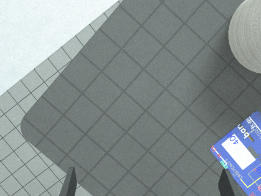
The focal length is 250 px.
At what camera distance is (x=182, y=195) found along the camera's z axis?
0.225 meters

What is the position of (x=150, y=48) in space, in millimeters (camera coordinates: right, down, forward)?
(17, -42, 210)

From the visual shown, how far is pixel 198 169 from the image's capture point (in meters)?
0.222

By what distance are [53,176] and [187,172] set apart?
122 mm

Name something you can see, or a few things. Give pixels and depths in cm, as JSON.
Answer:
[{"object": "card", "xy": [244, 154], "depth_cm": 21.9}]

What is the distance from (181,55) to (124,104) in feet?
0.212

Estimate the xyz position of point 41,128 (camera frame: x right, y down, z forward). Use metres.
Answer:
(-0.078, 0.027, 0.219)

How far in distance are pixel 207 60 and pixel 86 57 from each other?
0.104 metres

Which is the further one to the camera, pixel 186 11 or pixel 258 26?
pixel 186 11

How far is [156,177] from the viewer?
22.3 cm

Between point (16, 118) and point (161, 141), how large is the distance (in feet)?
0.426

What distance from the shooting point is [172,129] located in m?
0.218

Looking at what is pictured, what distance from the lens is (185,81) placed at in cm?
21.3

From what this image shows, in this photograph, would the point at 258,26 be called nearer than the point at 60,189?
Yes

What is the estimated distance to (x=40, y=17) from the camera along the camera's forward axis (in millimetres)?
1118

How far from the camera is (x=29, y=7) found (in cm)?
111.3

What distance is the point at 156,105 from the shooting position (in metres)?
0.216
